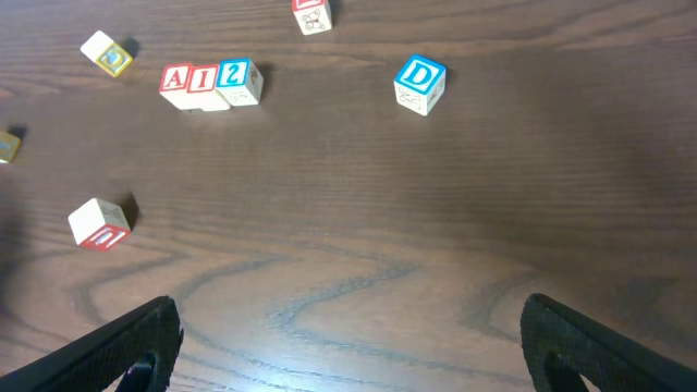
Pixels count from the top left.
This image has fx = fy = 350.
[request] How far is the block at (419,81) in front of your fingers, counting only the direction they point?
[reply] 21.1 centimetres
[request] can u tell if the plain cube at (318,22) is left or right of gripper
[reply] left
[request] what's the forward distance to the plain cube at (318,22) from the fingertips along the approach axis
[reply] 30.3 centimetres
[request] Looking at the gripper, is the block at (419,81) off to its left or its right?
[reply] right
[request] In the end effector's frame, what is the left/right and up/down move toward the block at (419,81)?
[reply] right: 5.6 centimetres, up: 3.8 centimetres
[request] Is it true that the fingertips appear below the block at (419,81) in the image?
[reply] yes
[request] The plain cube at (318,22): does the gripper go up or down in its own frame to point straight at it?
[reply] up
